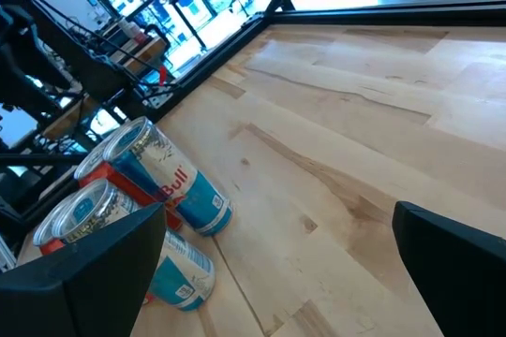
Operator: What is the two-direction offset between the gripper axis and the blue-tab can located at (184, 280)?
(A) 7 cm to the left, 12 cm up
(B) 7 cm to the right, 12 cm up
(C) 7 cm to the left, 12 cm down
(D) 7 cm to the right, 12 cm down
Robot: (C) 7 cm to the left, 12 cm down
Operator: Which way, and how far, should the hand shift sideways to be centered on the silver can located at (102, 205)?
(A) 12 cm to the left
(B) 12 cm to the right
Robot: (A) 12 cm to the left
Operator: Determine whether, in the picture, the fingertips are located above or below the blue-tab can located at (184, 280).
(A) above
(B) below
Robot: (A) above
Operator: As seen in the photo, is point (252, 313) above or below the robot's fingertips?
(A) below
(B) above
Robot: (A) below
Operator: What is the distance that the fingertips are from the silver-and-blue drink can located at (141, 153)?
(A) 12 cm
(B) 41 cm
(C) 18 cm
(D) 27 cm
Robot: (C) 18 cm
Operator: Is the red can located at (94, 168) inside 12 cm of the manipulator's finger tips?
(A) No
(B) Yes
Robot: (A) No
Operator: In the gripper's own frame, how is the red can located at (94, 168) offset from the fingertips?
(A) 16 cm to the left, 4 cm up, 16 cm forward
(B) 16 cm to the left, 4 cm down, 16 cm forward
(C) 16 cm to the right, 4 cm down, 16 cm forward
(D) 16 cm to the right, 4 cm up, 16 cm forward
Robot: (B) 16 cm to the left, 4 cm down, 16 cm forward
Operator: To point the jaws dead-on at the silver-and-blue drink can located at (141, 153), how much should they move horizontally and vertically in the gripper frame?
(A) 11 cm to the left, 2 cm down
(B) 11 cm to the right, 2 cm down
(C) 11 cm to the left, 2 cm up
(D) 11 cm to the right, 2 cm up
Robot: (A) 11 cm to the left, 2 cm down
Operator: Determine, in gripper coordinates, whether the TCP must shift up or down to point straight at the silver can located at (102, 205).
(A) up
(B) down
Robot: (B) down
